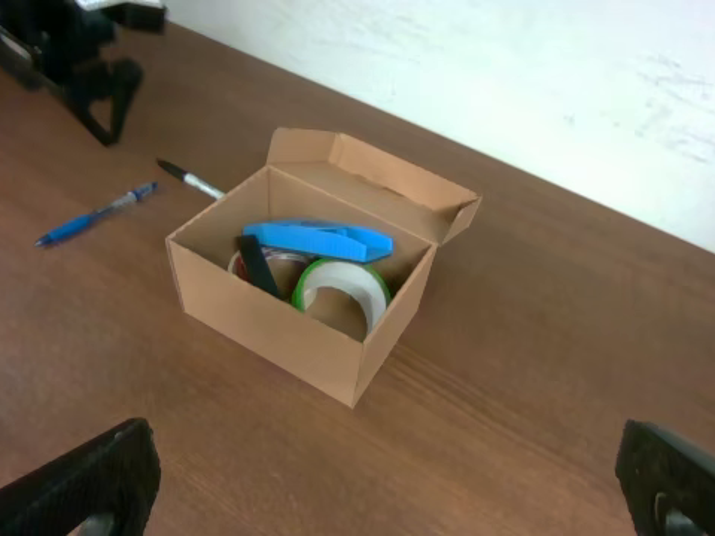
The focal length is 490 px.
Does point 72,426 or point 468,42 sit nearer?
point 72,426

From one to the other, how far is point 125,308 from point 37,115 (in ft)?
1.23

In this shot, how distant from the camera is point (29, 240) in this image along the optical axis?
0.53 metres

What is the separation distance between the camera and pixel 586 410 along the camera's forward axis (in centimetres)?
45.0

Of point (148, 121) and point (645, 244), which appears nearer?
point (645, 244)

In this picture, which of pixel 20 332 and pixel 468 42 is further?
pixel 468 42

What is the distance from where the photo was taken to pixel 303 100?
30.75 inches

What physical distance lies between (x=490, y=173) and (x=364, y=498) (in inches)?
19.31

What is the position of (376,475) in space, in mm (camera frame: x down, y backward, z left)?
(170, -394, -16)

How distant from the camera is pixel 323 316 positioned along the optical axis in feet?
1.61

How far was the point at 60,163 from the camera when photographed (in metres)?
0.62

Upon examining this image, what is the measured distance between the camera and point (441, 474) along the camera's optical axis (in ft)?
1.31

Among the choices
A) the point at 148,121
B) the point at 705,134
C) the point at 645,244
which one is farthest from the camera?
the point at 148,121

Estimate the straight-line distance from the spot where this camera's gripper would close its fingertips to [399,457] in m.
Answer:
0.34

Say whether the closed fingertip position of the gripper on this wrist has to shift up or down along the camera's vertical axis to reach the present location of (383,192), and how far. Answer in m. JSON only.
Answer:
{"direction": "up", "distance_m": 0.121}

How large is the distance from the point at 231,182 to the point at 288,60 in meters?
0.32

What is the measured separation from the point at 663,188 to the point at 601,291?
190 mm

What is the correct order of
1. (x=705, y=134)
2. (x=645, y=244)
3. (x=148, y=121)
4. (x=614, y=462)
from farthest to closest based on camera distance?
(x=148, y=121)
(x=645, y=244)
(x=705, y=134)
(x=614, y=462)

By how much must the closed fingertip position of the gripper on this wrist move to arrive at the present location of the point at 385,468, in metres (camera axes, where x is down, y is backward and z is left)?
(0.131, -0.304, -0.017)

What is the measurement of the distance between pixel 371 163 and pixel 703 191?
1.426 feet

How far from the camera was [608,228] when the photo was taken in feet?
2.10

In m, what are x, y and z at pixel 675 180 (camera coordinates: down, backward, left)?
(-0.115, -0.605, -0.420)

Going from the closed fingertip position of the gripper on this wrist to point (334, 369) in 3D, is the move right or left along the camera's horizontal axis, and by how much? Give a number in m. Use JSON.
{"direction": "left", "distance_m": 0.025}

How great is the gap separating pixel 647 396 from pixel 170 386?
0.46m

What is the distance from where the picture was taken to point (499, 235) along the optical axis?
60.8 cm

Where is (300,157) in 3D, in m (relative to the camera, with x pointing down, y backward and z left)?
(-0.123, -0.540, 0.062)

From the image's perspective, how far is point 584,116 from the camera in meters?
0.62
